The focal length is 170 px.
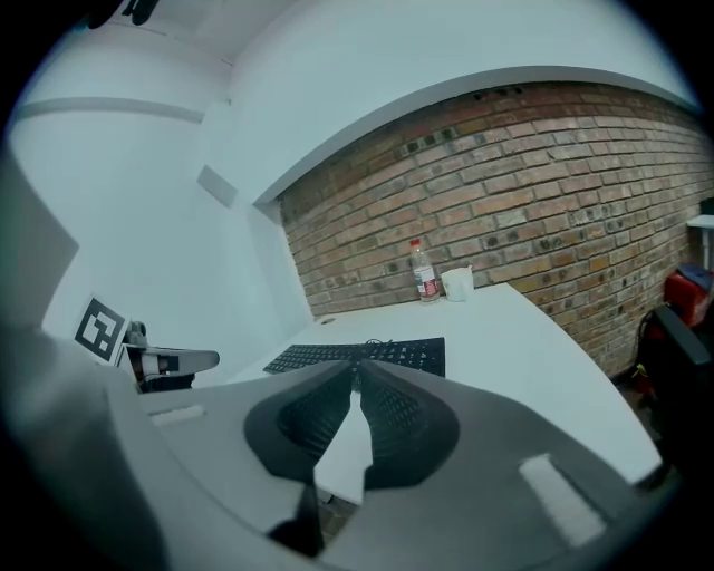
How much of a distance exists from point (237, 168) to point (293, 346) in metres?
0.92

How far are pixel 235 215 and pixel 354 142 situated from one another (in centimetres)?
66.4

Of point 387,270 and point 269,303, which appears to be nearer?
point 387,270

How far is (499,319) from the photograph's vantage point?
12.04 inches

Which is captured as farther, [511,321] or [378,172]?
[378,172]

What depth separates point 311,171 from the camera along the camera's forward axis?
2.307 feet

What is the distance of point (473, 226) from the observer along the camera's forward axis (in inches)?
19.18

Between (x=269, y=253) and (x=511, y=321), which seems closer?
(x=511, y=321)

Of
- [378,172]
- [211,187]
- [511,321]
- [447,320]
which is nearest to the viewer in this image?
[511,321]

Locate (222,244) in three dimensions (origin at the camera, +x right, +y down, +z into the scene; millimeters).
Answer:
(-658, -179, 688)

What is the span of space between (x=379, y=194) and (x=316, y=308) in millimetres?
625

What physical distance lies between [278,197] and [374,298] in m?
0.75

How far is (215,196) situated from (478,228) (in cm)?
117.9

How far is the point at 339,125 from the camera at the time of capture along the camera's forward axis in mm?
454

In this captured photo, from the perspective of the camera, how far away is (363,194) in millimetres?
630

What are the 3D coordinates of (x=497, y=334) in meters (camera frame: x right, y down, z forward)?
(0.271, 0.102, 0.267)

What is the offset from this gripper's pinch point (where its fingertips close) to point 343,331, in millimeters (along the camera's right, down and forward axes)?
(-43, 119, 459)

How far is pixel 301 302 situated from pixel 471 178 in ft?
3.01

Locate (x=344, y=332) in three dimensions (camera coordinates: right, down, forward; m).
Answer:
(-0.045, 0.172, 0.552)

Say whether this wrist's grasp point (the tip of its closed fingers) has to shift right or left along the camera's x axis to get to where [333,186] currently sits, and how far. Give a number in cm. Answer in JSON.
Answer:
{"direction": "left", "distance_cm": 10.0}

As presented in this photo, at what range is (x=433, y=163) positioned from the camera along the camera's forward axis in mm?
491

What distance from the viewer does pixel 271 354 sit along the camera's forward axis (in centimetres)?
53.9

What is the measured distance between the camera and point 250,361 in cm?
68.5

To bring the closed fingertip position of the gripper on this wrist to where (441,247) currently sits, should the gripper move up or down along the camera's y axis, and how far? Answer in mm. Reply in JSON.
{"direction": "up", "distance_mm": 174}

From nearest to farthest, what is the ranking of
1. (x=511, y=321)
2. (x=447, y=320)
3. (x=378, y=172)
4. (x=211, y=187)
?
1. (x=511, y=321)
2. (x=447, y=320)
3. (x=378, y=172)
4. (x=211, y=187)

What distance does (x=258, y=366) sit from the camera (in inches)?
18.16

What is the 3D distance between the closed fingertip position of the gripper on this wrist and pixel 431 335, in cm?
31.9
